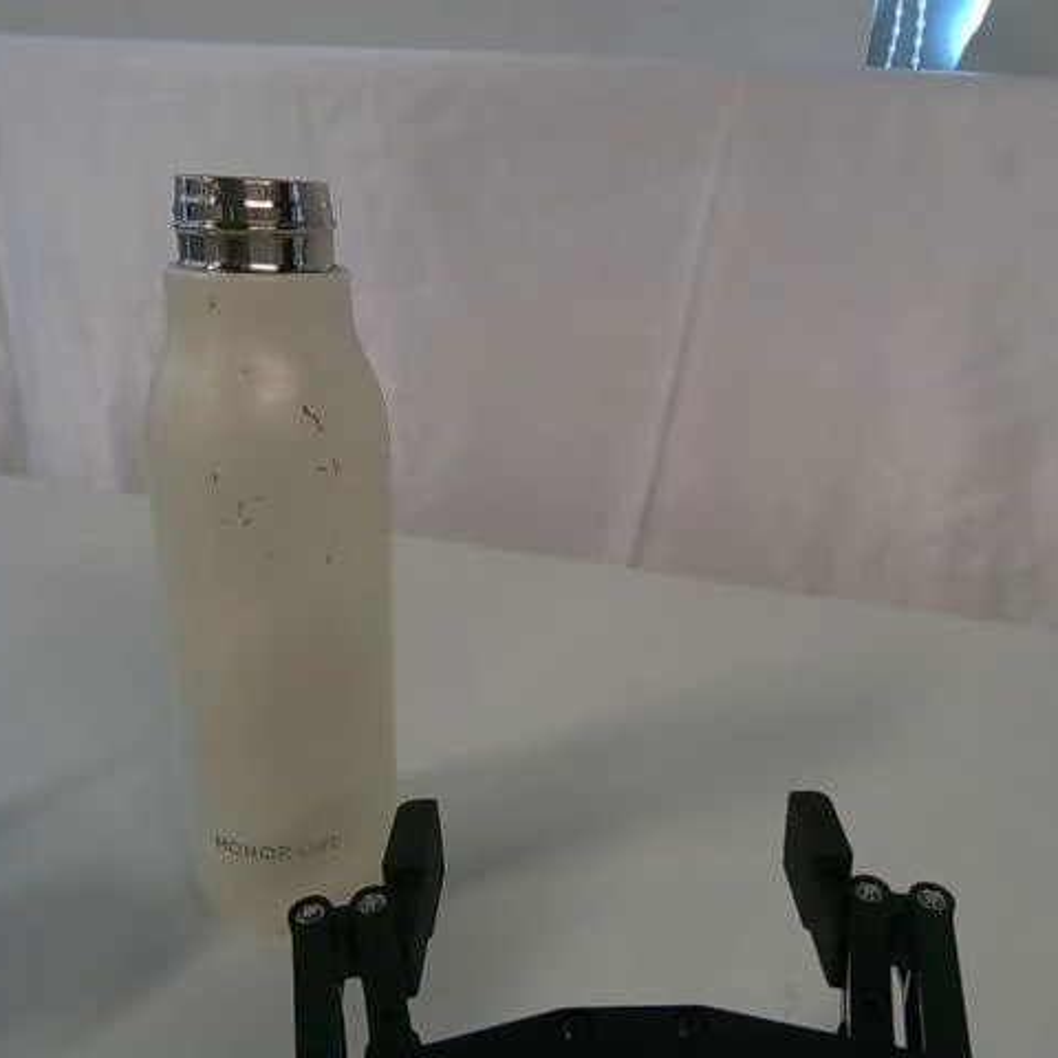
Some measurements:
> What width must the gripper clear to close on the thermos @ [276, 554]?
roughly 0.062 m
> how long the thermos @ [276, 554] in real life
That's around 0.218 m.
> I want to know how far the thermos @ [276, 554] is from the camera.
Depth: 0.225 m.
